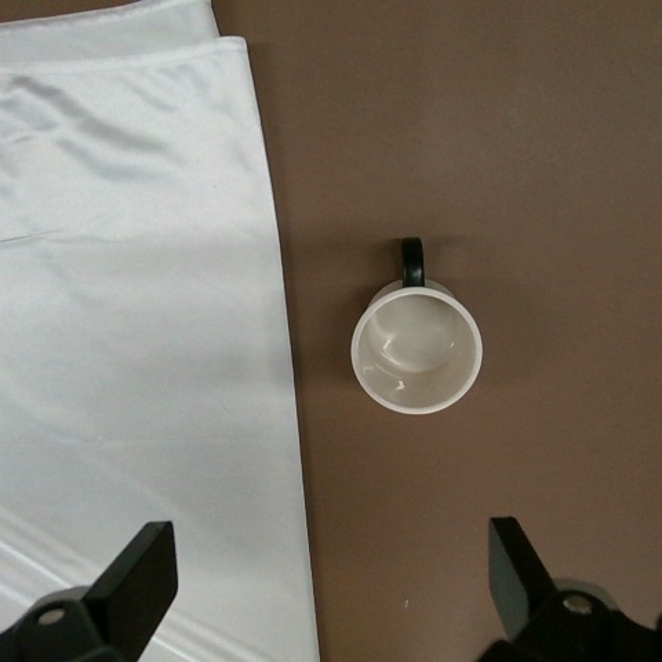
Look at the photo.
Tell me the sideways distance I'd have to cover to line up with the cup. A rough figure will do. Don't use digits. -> Right fifty-five millimetres.
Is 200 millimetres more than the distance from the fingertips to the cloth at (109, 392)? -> No.
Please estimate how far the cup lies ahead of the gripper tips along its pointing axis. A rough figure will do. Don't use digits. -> Three hundred eight millimetres.
